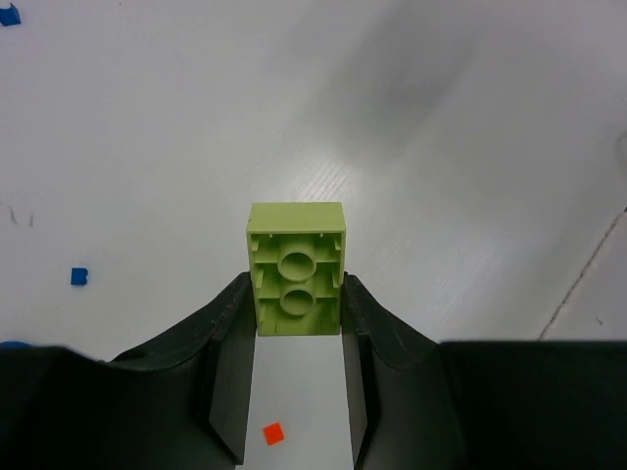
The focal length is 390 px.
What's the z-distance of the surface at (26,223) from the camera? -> 35.4 cm
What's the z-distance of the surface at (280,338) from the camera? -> 36.9 cm
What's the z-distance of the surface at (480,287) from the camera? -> 40.0 cm
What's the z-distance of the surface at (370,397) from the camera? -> 7.0 cm
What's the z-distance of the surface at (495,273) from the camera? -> 40.3 cm
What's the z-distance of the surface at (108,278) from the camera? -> 35.7 cm
